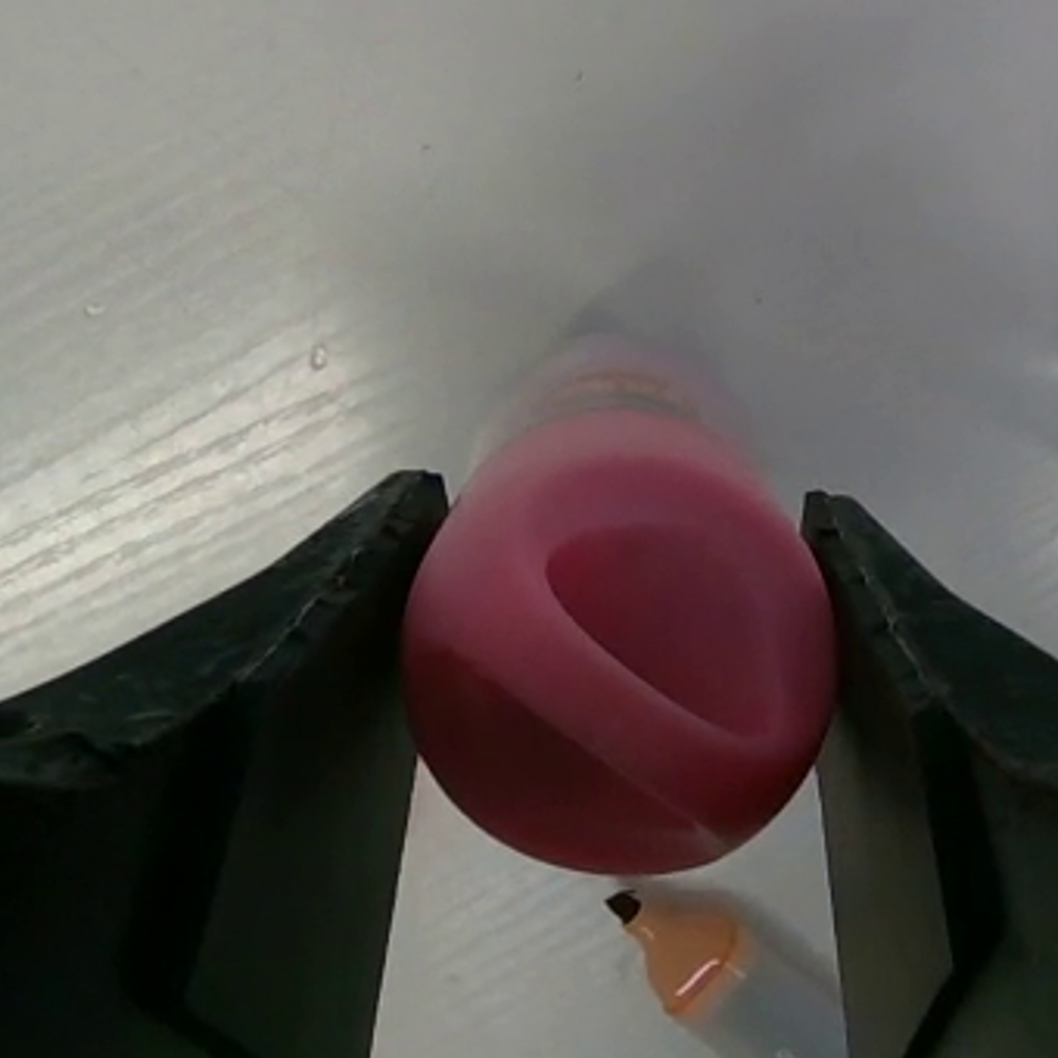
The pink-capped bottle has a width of 4 cm.
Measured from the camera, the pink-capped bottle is 11 cm away.
